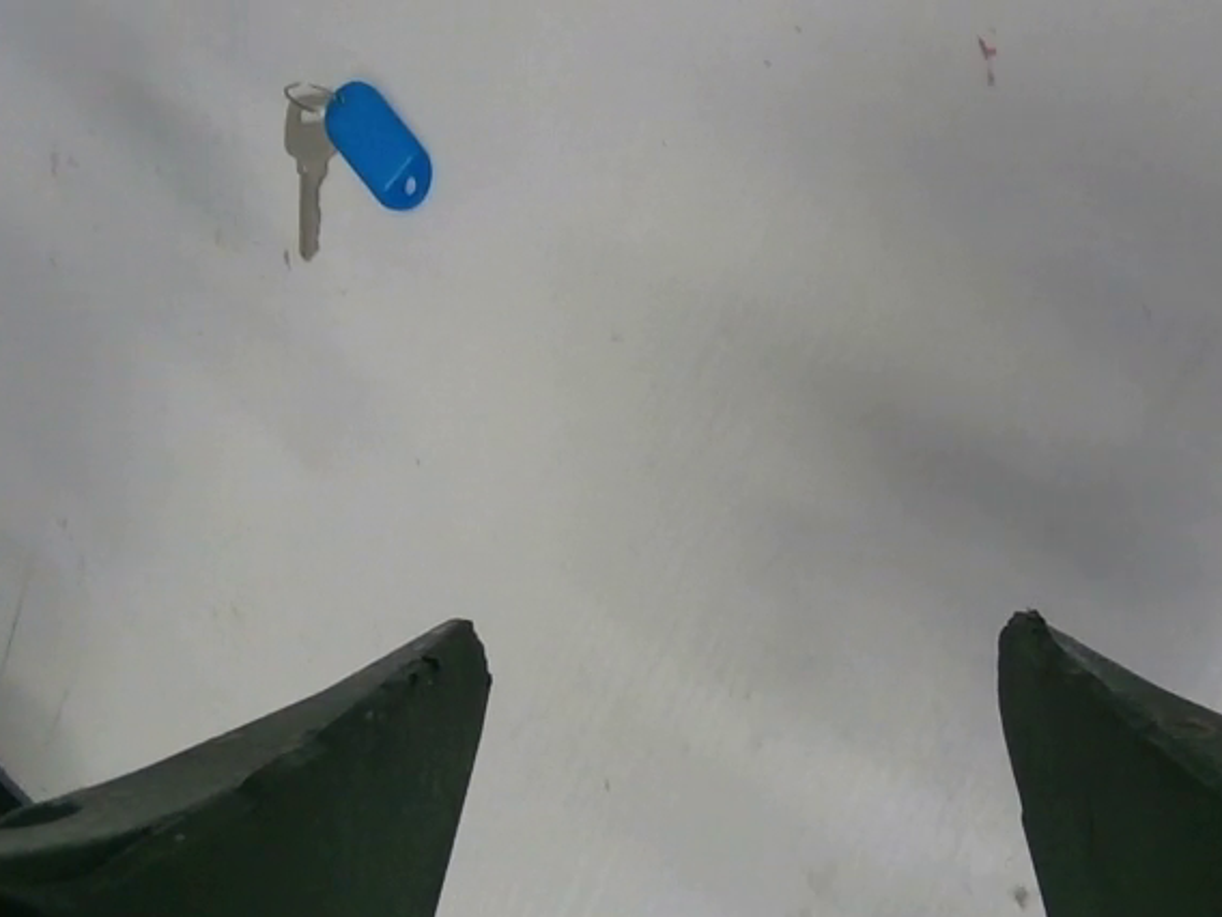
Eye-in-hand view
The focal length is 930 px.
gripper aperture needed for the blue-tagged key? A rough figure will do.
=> About 1 inch.
